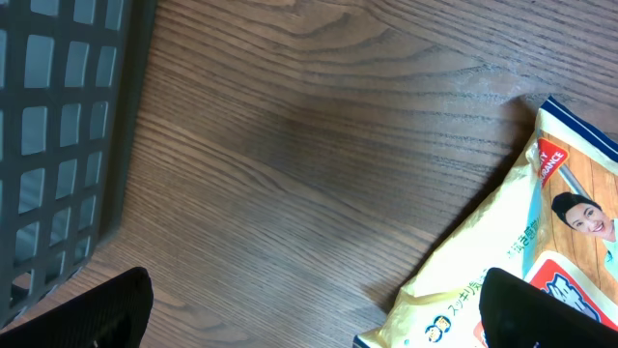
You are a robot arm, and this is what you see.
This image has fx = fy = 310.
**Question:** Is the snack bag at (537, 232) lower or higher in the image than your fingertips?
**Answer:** higher

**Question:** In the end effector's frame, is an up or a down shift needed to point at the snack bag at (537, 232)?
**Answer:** down

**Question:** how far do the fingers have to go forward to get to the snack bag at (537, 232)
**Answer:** 8.1 centimeters

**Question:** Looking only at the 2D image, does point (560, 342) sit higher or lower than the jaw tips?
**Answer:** lower

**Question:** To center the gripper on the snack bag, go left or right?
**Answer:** right

